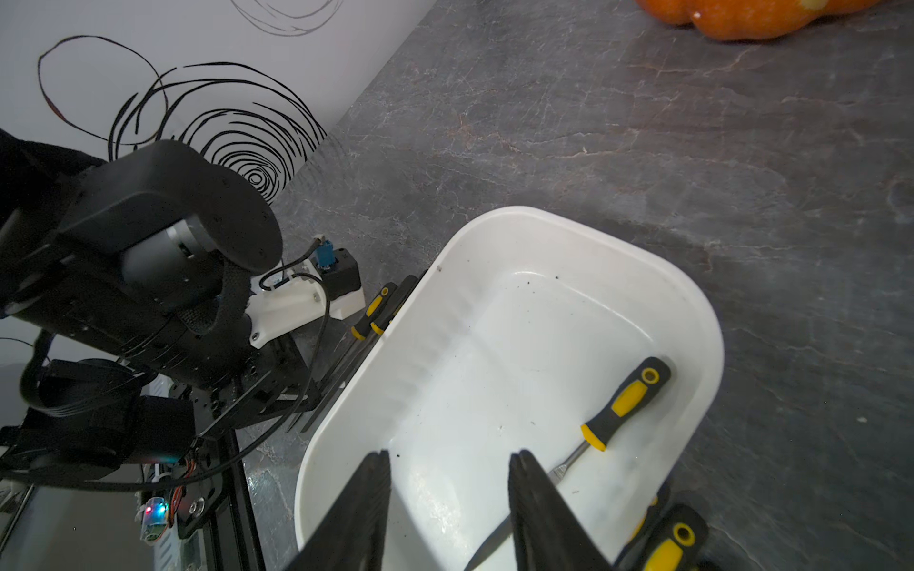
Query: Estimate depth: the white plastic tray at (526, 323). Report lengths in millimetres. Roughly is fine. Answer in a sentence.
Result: The z-distance from the camera to the white plastic tray at (526, 323) is 243 mm.
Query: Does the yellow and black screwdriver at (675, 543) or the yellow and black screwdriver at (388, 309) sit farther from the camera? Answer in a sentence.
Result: Of the yellow and black screwdriver at (675, 543) and the yellow and black screwdriver at (388, 309), the camera is farther from the yellow and black screwdriver at (388, 309).
